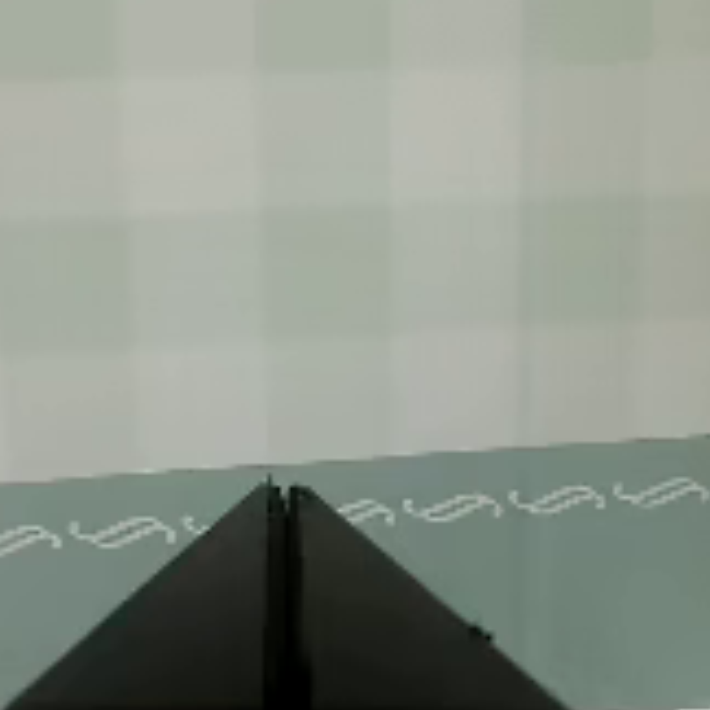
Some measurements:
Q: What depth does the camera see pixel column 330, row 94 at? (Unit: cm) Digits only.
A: 30.5
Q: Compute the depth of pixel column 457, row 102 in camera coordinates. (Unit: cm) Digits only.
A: 31.2
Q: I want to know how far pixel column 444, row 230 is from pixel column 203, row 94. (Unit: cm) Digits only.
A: 8.2
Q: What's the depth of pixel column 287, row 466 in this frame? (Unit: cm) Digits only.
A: 32.8
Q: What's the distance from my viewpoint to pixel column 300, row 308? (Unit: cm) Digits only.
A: 31.8
